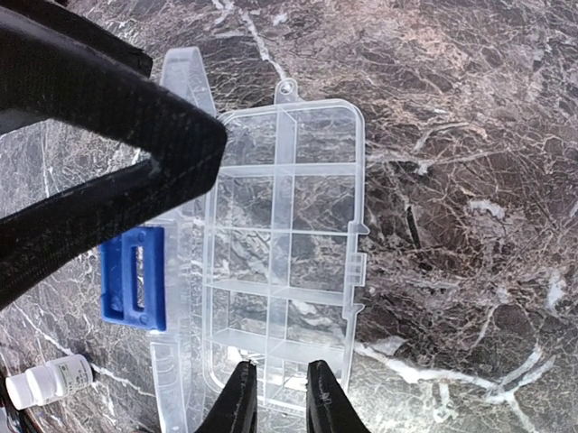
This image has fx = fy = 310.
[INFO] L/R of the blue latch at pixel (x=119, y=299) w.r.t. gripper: left
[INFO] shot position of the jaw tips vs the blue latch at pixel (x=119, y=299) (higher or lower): lower
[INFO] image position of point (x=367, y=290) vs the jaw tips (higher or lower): higher
